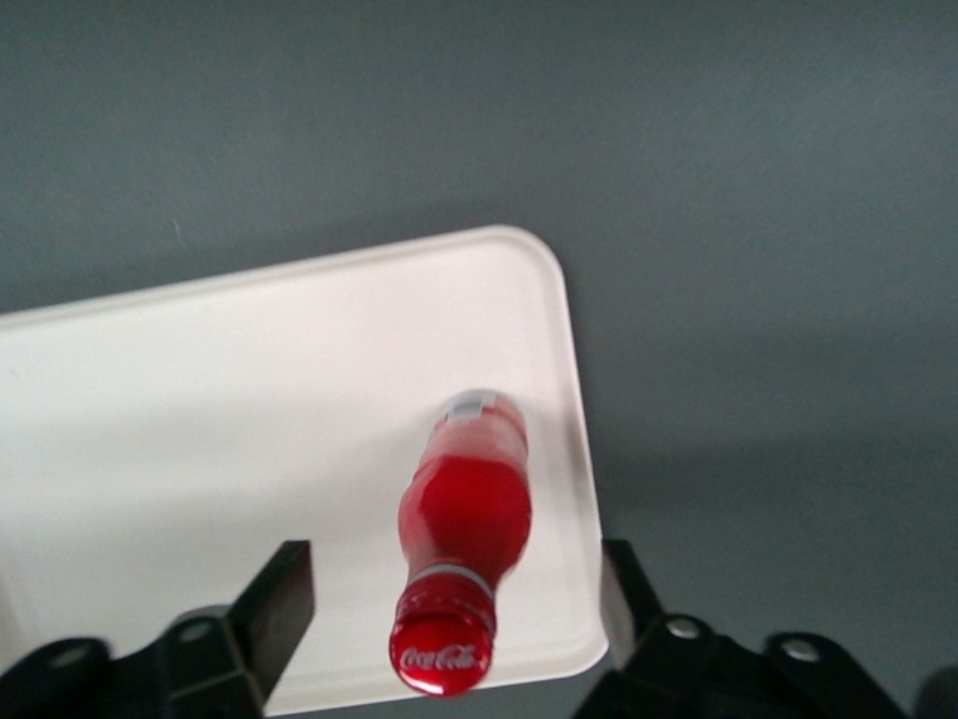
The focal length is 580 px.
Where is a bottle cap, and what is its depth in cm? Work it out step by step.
Location: (440, 643)
Edge pixels: (395, 623), (491, 644)
Apparent span = √((491 - 395)² + (644 - 623)²) = 98 px
Real span ≈ 2.6 cm
Distance from the camera = focal length · real span / apparent span = 580 · 2.6 / 98 = 15.4 cm
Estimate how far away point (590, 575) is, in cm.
34.2
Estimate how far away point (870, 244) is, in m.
0.309
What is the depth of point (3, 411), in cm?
33.2
